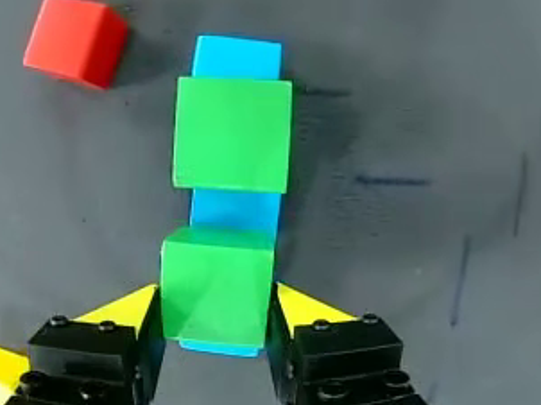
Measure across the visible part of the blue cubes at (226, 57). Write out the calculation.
Actual span: about 3.0 cm
Opposite edges: (194, 57), (282, 57)
Span in pixels = 282 - 194 = 88 px
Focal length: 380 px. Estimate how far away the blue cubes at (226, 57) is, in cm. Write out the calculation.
Depth = focal length * actual span / span in pixels = 380 * 3.0 / 88 = 13.0 cm
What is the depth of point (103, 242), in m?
0.160
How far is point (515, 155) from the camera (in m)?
0.147
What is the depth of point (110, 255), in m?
0.160
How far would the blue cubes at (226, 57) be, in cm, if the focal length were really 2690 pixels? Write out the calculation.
Depth = focal length * actual span / span in pixels = 2690 * 3.0 / 88 = 91.7 cm
